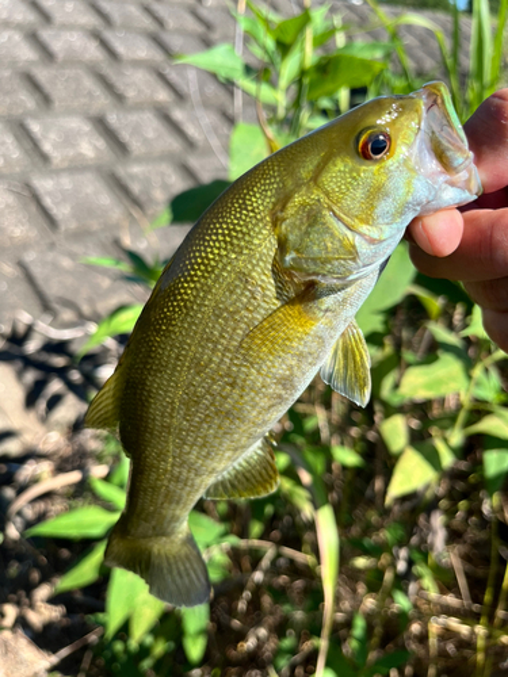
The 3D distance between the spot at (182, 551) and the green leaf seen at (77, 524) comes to 4.2 inches.
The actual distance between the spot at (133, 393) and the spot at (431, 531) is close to 12.2 inches.
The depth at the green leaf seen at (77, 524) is 20.9 inches.
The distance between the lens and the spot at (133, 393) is 16.0 inches.
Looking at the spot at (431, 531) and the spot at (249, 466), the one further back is the spot at (431, 531).
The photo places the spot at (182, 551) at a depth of 17.6 inches.
